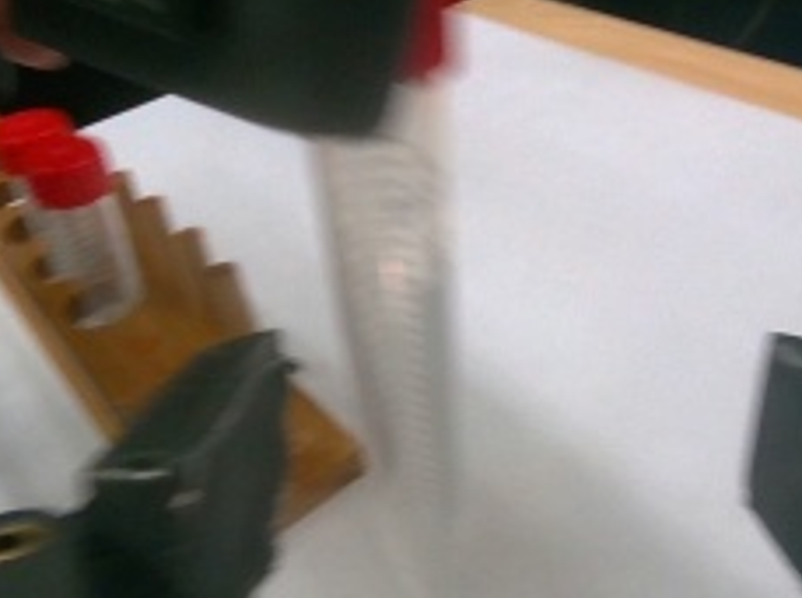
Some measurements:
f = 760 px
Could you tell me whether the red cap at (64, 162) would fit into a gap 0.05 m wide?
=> yep
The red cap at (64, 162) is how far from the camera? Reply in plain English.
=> From where the picture was taken, the red cap at (64, 162) is about 7.6 in away.
